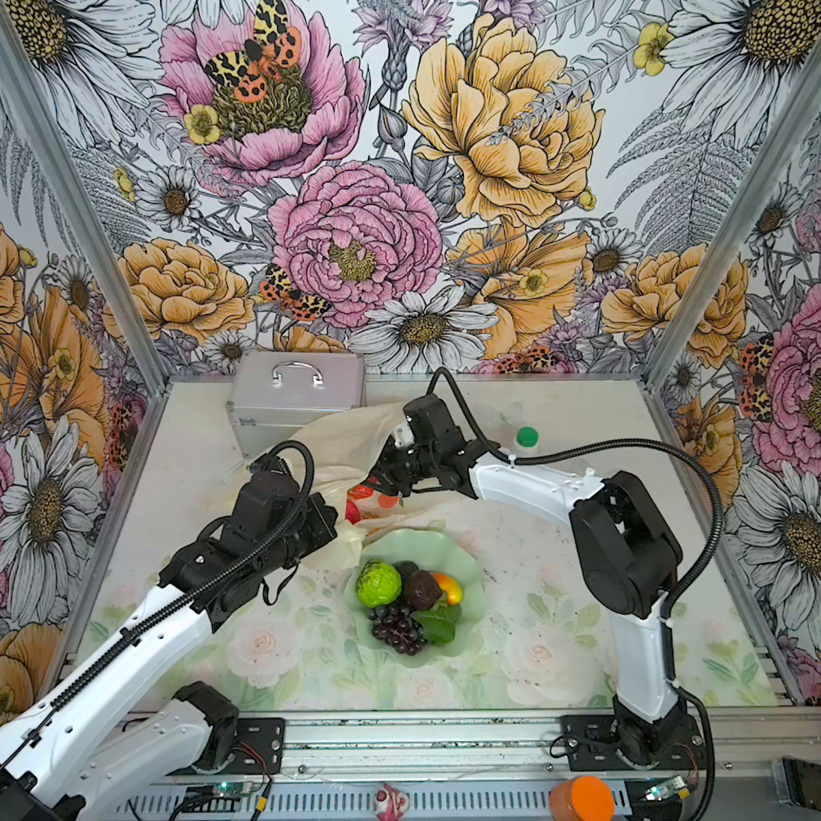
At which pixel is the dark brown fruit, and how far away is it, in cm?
(423, 590), 81.0 cm
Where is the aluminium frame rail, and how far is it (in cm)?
(754, 764), 74.1 cm
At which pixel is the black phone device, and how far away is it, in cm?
(807, 785), 70.2 cm
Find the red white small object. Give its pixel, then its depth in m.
(391, 803), 0.670 m
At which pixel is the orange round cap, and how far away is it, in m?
(585, 797), 0.627 m
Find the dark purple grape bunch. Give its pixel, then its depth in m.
(393, 624), 0.795 m
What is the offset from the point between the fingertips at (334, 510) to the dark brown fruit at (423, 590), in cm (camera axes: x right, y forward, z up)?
13.6, 2.4, -12.9
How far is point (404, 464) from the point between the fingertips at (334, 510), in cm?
13.1
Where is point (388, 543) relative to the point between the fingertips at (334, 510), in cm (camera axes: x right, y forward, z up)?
8.3, 12.2, -7.7
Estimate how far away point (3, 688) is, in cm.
76.7
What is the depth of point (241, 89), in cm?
82.5
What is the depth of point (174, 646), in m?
0.491
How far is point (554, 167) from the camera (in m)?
0.920
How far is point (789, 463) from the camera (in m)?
0.870
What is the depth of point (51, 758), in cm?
40.3
